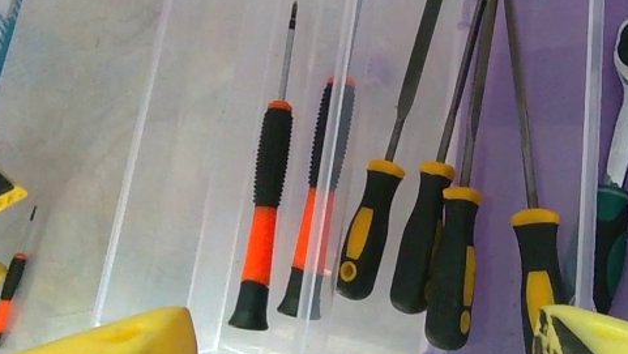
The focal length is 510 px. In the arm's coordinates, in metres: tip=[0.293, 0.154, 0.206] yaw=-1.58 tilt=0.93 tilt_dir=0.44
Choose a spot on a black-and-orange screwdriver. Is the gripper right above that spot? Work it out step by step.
Black-and-orange screwdriver: at (276, 132)
Spot straight below the gripper: (526, 326)
Offset right in the image ≈ -0.087 m
Offset up in the image ≈ 0.081 m
Image right, in the arm's axes = (cos(yaw), sin(yaw)) = (cos(-1.58), sin(-1.58)) = (-0.009, -1.000)
Image up, in the arm's axes = (-sin(yaw), cos(yaw)) = (1.000, -0.009)
Move = offset right × image right + offset up × image up = -0.087 × (-0.009, -1.000) + 0.081 × (1.000, -0.009) = (0.082, 0.086) m
Goal = tip + move = (0.293, 0.154) + (0.082, 0.086) = (0.375, 0.240) m
Length of the move = √(0.082² + 0.086²) = 0.119 m
Lined up (within 0.02 m)? 0.119 ≥ 0.02, so no
